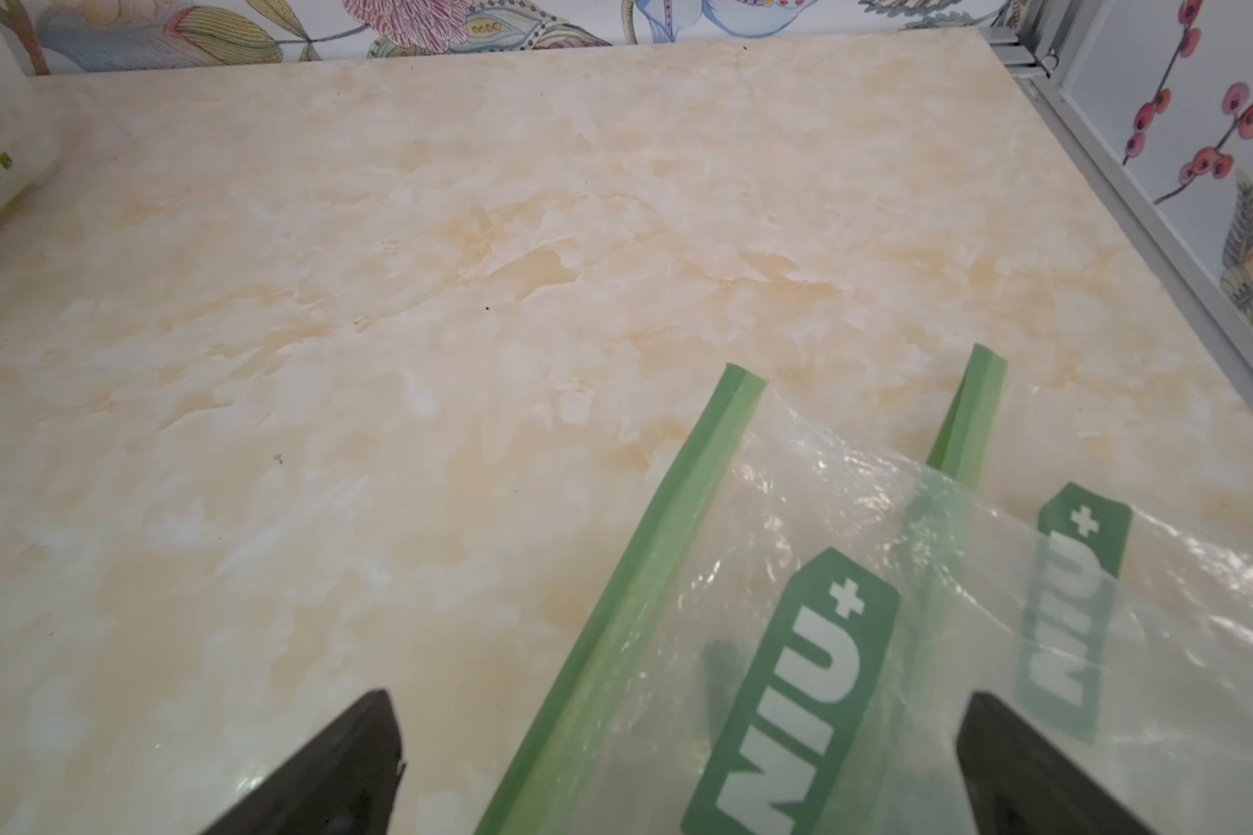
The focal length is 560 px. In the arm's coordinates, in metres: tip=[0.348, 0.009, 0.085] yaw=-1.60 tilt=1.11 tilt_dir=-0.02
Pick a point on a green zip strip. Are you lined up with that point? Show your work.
Green zip strip: pixel (546, 769)
Going straight down, the gripper lands at: (694, 780)
Offset right in the picture ≈ -0.040 m
Offset up in the picture ≈ 0.003 m
Picture right, in the arm's axes = (cos(yaw), sin(yaw)) = (cos(-1.60), sin(-1.60)) = (-0.029, -1.000)
Picture up, in the arm's axes = (-sin(yaw), cos(yaw)) = (1.000, -0.029)
Move = offset right × picture right + offset up × picture up = -0.040 × (-0.029, -1.000) + 0.003 × (1.000, -0.029) = (0.004, 0.040) m
New position = tip + move = (0.348, 0.009) + (0.004, 0.040) = (0.352, 0.049) m
Distance to move = √(0.004² + 0.040²) = 0.040 m
Lined up (within 0.02 m)? 0.040 ≥ 0.02, so no
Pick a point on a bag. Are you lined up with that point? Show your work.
Bag: pixel (663, 755)
Going straight down, the gripper lands at: (694, 780)
Offset right in the picture ≈ -0.008 m
Offset up in the picture ≈ 0.006 m
Picture right, in the arm's axes = (cos(yaw), sin(yaw)) = (cos(-1.60), sin(-1.60)) = (-0.029, -1.000)
Picture up, in the arm's axes = (-sin(yaw), cos(yaw)) = (1.000, -0.029)
Move = offset right × picture right + offset up × picture up = -0.008 × (-0.029, -1.000) + 0.006 × (1.000, -0.029) = (0.006, 0.008) m
New position = tip + move = (0.348, 0.009) + (0.006, 0.008) = (0.354, 0.017) m
Distance to move = √(0.006² + 0.008²) = 0.010 m
Lined up (within 0.02 m)? 0.010 < 0.02, so yes
